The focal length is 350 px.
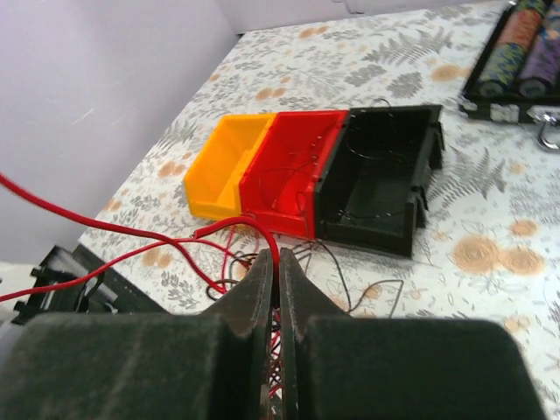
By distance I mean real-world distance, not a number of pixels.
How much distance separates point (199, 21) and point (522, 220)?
890mm

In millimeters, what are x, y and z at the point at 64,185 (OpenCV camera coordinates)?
(-479, -62, 755)

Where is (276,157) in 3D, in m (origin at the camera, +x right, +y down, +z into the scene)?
(-0.005, -0.086, 0.531)

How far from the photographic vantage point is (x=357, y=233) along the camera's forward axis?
0.399 m

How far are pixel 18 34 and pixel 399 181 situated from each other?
734 millimetres

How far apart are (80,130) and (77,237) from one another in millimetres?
247

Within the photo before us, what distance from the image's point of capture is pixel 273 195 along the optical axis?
53.6 centimetres

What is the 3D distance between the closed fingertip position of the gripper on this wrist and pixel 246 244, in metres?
0.378

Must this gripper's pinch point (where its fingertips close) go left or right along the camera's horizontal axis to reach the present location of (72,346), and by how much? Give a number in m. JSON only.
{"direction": "left", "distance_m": 0.018}

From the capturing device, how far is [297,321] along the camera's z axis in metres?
0.073

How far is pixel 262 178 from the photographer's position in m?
0.511

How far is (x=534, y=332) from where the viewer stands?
309mm

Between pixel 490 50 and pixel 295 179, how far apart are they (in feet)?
1.071

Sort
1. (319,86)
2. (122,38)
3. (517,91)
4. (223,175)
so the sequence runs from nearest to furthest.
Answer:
(517,91) → (223,175) → (319,86) → (122,38)

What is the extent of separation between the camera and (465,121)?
46.7 centimetres

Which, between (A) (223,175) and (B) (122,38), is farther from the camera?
(B) (122,38)

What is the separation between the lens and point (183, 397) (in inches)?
1.15

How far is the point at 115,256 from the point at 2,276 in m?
0.232

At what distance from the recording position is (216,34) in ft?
3.139

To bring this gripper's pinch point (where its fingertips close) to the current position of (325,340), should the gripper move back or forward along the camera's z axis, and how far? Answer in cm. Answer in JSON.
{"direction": "back", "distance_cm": 11.7}

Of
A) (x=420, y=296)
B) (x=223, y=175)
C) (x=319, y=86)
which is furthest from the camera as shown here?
(x=319, y=86)

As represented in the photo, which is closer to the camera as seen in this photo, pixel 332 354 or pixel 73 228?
pixel 332 354

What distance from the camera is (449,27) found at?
1.932ft

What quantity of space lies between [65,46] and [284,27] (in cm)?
50.0

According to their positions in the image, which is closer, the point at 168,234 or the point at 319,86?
the point at 168,234

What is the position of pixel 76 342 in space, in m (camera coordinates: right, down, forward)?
(-0.019, 0.012, 0.032)

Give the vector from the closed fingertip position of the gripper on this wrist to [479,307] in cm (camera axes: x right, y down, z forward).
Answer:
(20.0, 7.4, 19.0)
